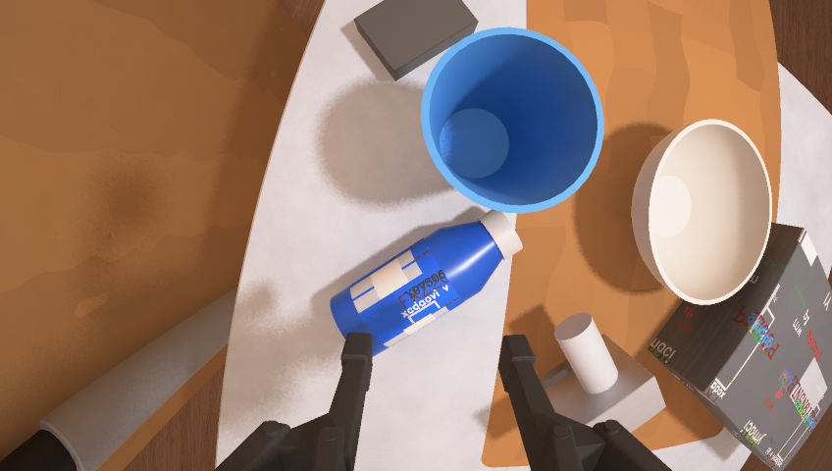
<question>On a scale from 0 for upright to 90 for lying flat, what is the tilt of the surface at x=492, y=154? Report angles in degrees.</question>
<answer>90</answer>
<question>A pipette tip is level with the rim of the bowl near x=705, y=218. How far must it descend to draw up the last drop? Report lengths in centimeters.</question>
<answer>5.7</answer>
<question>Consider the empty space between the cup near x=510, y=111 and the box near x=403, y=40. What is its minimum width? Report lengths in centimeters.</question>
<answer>3.4</answer>
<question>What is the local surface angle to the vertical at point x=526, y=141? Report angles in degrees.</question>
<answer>6</answer>
